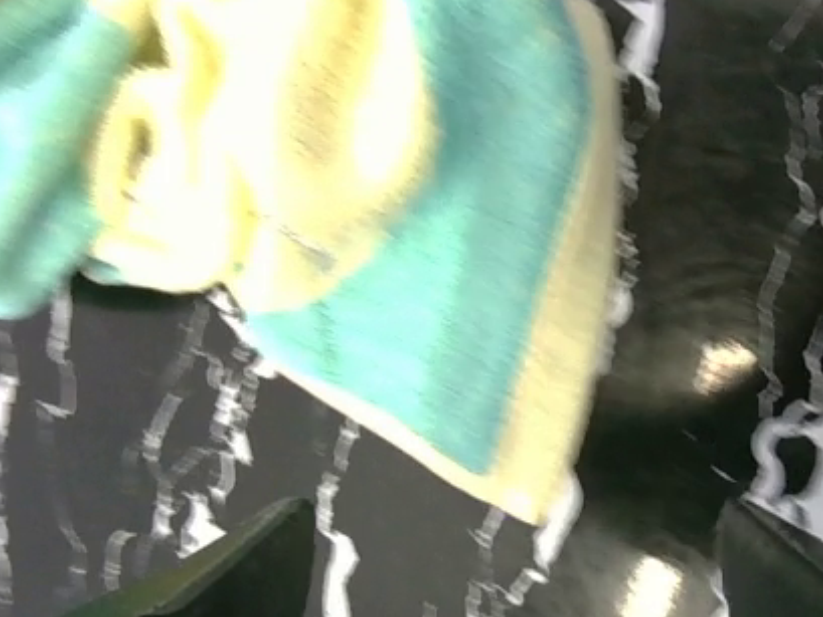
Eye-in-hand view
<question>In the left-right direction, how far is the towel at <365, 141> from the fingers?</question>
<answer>left by 29 mm</answer>
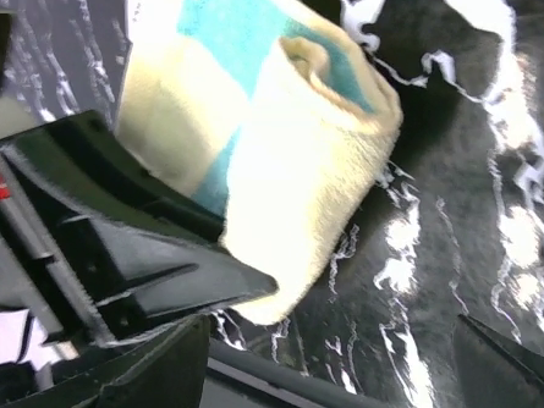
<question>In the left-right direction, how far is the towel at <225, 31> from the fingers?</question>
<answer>left by 44 mm</answer>
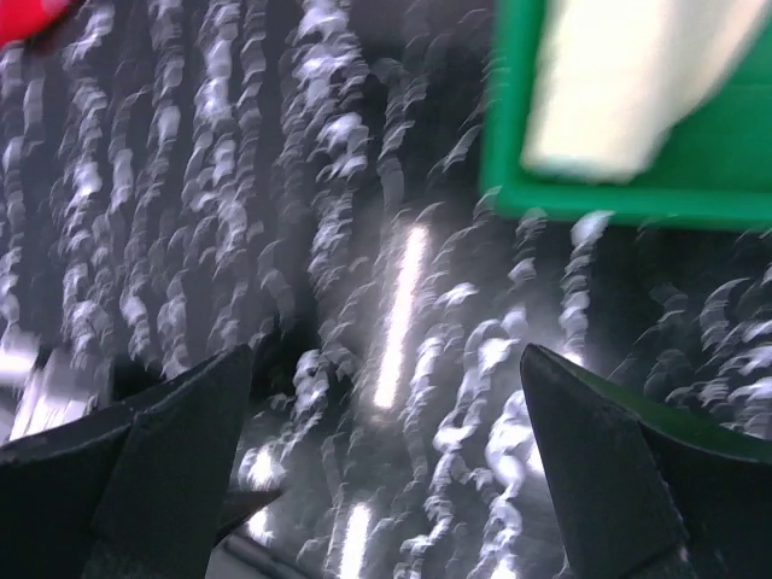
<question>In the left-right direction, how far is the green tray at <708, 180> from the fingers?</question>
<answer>right by 181 mm</answer>
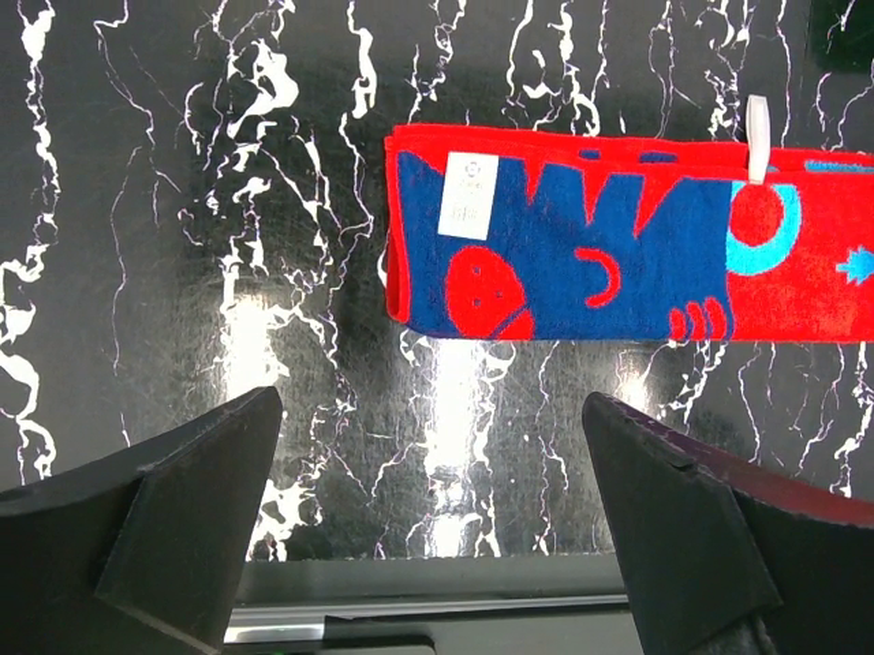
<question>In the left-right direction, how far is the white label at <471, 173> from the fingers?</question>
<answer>right by 20 mm</answer>
